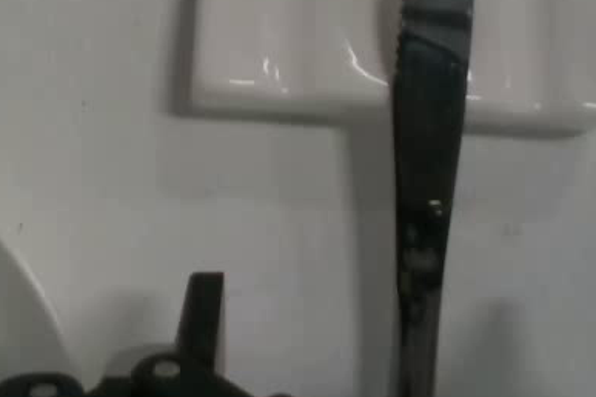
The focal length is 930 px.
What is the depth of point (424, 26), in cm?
22.4
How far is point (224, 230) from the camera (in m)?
0.236
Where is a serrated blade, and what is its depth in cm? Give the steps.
Pixel: (436, 2)
Edge pixels: (393, 112), (462, 118)
Span in the image = sqrt((462 - 393)^2 + (118 - 112)^2) = 69 px
Real span: about 1.7 cm
Depth = focal length * real span / span in the image = 930 * 1.7 / 69 = 22.9 cm
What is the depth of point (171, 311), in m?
0.234
